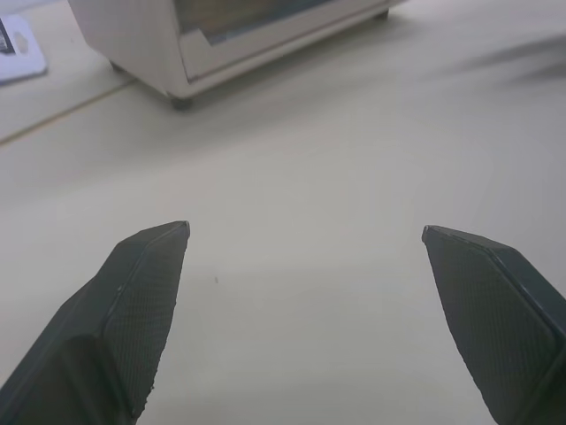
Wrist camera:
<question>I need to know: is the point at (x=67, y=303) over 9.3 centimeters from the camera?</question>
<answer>no</answer>
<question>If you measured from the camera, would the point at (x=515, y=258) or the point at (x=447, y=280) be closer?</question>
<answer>the point at (x=515, y=258)</answer>
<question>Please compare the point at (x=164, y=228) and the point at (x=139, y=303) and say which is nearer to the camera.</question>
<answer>the point at (x=139, y=303)</answer>
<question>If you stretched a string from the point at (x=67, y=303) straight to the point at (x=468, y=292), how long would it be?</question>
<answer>approx. 8.3 centimeters</answer>
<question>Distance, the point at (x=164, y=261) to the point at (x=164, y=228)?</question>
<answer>approx. 1.3 centimeters</answer>
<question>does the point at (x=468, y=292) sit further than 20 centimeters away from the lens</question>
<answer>no</answer>
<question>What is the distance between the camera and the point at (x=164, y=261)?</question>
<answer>approx. 7.9 centimeters</answer>
